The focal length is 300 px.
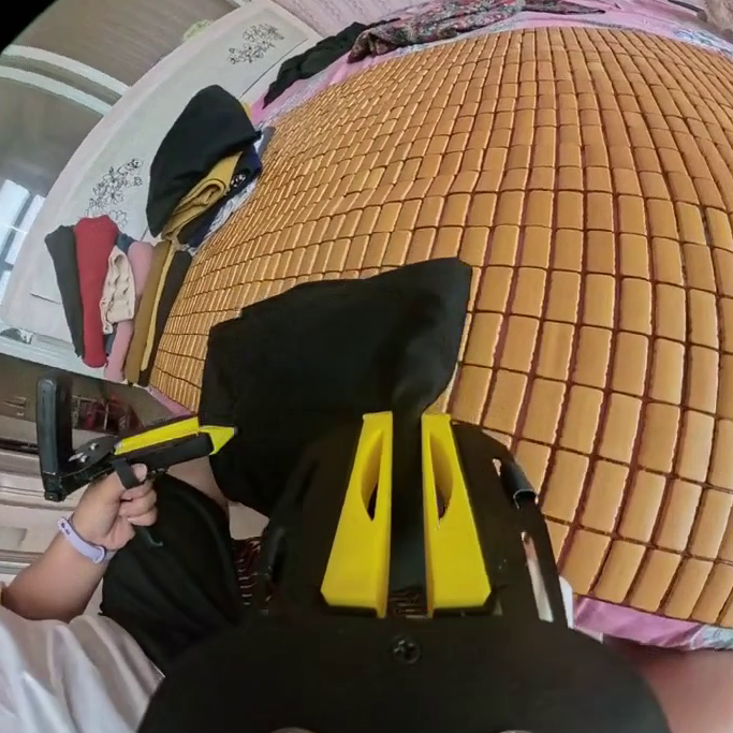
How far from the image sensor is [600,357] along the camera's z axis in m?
0.142

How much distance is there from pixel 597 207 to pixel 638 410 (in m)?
0.150

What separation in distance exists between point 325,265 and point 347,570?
0.961ft

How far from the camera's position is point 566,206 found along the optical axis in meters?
0.180

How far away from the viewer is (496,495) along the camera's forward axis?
0.233 ft

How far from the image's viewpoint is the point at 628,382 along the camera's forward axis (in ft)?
0.422

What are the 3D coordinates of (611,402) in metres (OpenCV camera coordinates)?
(0.135, 0.016, 0.132)

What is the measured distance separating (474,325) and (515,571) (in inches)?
6.58

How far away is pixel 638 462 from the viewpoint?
113 millimetres

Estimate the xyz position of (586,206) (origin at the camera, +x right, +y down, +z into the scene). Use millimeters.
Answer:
(155, -126, 170)

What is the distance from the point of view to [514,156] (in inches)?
8.80

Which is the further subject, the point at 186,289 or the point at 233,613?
the point at 186,289

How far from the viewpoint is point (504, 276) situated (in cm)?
19.3

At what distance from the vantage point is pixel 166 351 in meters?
0.566

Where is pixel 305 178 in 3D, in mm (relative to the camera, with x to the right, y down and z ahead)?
(-98, -284, 415)

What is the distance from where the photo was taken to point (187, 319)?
0.524 m

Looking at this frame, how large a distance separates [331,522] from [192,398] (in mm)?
429

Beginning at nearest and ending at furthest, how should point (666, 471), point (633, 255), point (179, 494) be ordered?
point (666, 471)
point (633, 255)
point (179, 494)

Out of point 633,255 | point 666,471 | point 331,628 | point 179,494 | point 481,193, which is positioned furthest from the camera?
point 179,494

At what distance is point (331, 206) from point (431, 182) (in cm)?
12.7

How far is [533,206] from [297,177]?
0.380m

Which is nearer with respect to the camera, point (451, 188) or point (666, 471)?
point (666, 471)
